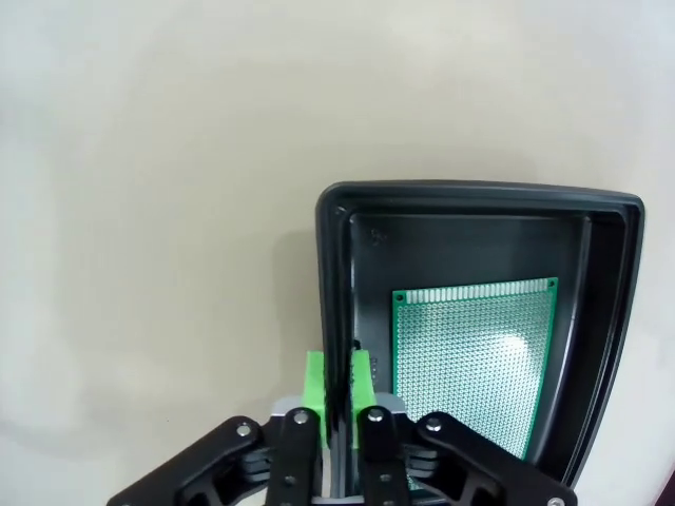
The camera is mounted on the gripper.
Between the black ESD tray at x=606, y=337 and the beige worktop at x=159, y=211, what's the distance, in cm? 20.6 cm
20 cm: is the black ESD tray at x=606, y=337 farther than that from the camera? no
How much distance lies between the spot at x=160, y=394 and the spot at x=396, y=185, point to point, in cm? 14.6 cm
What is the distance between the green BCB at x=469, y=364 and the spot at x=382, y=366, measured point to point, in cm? 4.1 cm
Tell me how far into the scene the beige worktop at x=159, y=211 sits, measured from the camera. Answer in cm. 14.5 cm
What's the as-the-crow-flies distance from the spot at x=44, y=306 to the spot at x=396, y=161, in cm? 18.3 cm
